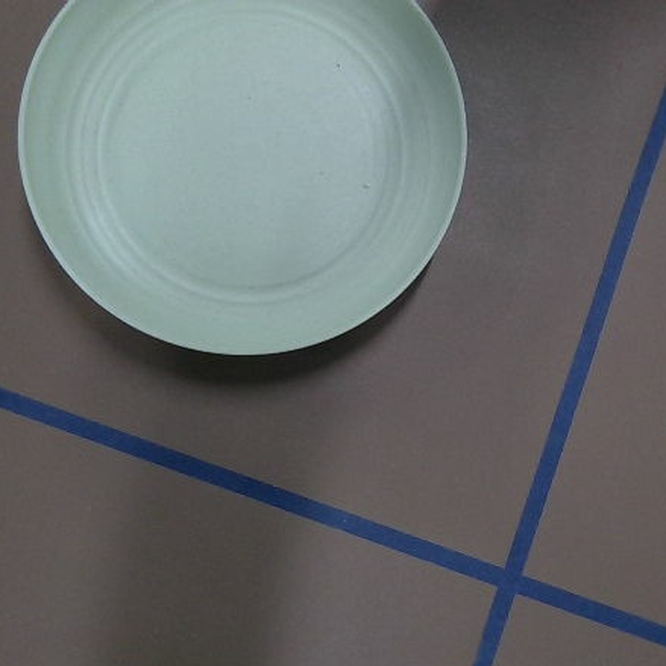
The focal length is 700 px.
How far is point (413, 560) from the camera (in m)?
0.378
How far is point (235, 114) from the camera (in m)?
0.384
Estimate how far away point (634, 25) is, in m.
0.400
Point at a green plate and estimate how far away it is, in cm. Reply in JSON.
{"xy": [241, 166], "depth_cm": 38.2}
